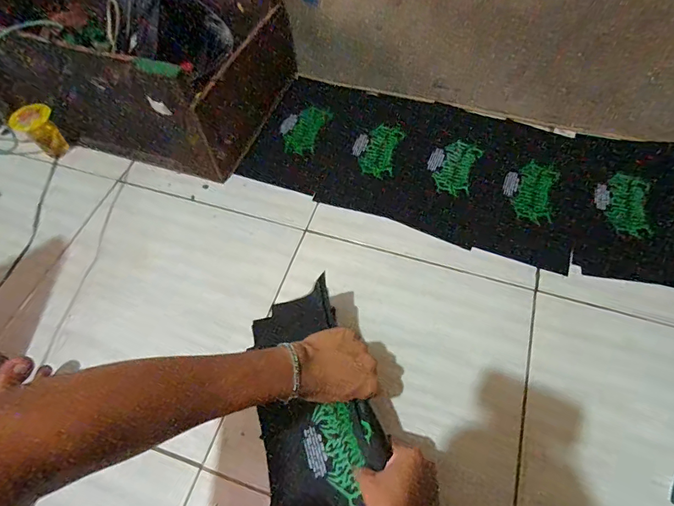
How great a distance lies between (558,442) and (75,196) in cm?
90.7

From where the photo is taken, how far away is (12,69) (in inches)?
27.35

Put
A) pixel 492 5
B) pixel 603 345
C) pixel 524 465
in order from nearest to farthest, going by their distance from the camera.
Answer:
pixel 524 465
pixel 603 345
pixel 492 5

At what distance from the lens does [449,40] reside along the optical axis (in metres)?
0.814

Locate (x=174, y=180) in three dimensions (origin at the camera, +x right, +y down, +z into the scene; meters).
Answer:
(-0.314, -0.140, 0.788)

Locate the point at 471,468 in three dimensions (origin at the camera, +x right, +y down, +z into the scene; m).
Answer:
(0.177, 0.283, 0.535)

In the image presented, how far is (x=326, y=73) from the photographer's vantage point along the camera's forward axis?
0.871 meters

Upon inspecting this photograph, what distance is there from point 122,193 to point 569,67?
0.875 meters

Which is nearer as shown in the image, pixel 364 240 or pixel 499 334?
pixel 499 334

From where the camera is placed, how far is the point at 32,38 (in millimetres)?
683

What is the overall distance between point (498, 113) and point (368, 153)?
0.291 meters

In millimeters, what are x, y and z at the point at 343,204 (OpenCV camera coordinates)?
(13, -90, 760)

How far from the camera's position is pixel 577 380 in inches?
22.87

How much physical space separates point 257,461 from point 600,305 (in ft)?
1.841

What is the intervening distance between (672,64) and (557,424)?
25.86 inches

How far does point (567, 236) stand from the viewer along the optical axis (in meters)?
0.709

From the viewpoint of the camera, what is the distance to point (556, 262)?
2.260ft

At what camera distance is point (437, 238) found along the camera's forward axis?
0.716 meters

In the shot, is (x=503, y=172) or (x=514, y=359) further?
(x=503, y=172)

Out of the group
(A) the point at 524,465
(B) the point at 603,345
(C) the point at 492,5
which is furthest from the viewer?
(C) the point at 492,5

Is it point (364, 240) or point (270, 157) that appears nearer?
point (364, 240)

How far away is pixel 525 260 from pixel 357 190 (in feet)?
1.049

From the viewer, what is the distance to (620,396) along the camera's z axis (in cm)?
56.8
